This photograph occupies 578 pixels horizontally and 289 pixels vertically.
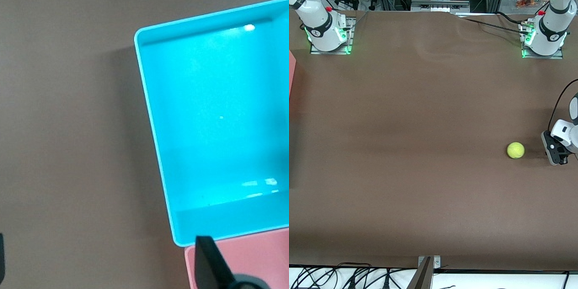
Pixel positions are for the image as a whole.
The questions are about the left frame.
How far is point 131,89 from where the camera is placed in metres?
0.534

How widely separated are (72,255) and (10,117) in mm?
268

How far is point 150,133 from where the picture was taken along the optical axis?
0.550 meters

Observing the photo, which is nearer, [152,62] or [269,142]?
[152,62]

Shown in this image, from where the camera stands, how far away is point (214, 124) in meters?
0.556

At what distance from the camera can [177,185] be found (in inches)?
22.61

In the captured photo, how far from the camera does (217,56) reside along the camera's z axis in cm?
53.3

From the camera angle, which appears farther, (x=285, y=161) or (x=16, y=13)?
(x=285, y=161)

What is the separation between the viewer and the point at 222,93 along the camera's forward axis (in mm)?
546

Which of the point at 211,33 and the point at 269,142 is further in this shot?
the point at 269,142

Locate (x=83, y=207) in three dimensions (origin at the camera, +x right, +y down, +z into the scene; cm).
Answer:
(-10.8, 11.0, 57.0)

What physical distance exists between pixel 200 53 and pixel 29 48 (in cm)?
28.0

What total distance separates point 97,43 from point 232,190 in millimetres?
340

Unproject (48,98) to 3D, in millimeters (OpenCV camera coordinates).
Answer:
(-160, -77, 530)

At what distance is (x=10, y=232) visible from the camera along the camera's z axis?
57.3 cm

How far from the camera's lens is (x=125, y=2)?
1.661 ft

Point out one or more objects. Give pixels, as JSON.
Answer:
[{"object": "blue bin", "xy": [157, 132]}]

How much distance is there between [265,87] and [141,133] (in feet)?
0.718
